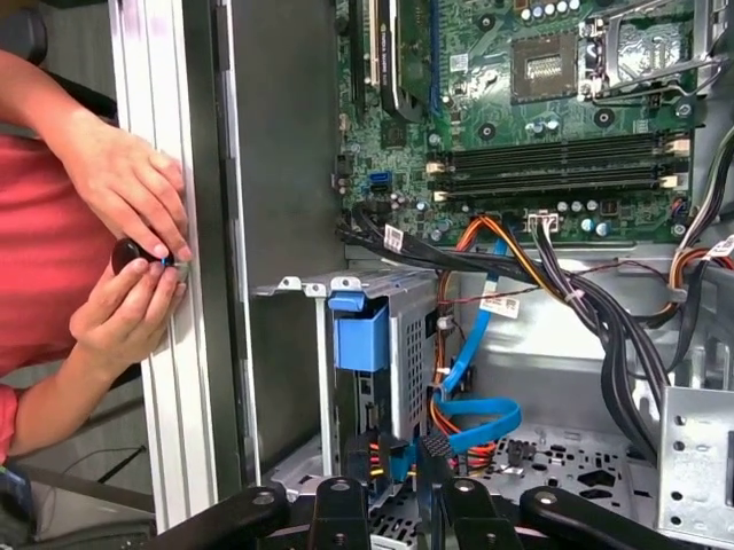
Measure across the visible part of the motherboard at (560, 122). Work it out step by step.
Physical size ~ 24.4 cm
Edge pixels: (340, 122), (696, 122)
Size in pixels = 696 - 340 = 356 px
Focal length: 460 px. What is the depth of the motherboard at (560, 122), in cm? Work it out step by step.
Distance = focal length * physical size / size in pixels = 460 * 24.4 / 356 = 31.5 cm
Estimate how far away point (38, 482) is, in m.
0.851
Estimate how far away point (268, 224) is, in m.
0.273
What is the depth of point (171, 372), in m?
0.525
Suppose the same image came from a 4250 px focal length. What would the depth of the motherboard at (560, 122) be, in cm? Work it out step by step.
Distance = focal length * physical size / size in pixels = 4250 * 24.4 / 356 = 291.3 cm
